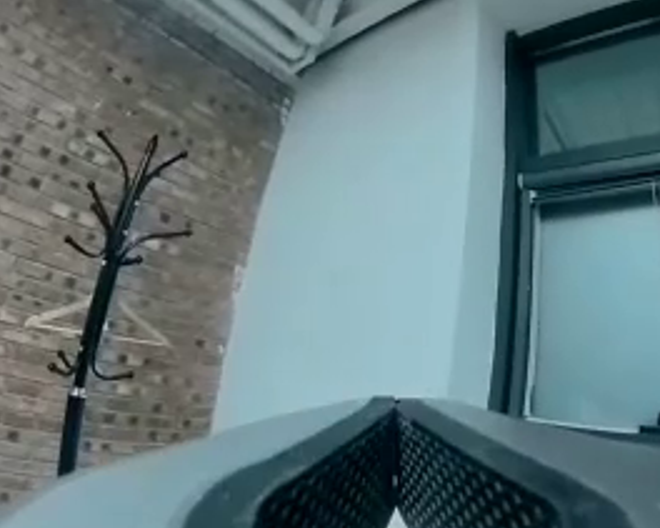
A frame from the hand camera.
| range to pixel (126, 13) | 134cm. |
| lens-to-pixel (616, 361) distance | 84cm. |
| depth reading for pixel (218, 103) | 167cm. |
| pixel (263, 1) camera distance | 131cm. |
